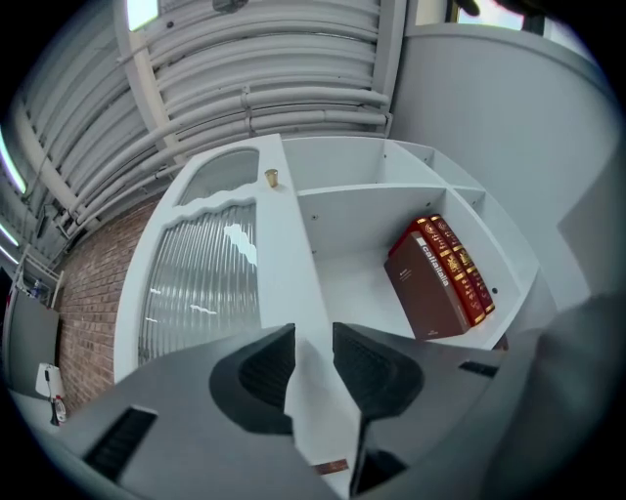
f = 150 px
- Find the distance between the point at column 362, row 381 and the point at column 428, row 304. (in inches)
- Approximately 12.6 inches
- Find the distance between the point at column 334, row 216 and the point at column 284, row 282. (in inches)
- Approximately 8.2 inches
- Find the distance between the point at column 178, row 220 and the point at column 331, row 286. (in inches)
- Approximately 14.6 inches
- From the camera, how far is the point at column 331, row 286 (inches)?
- Approximately 15.8 inches
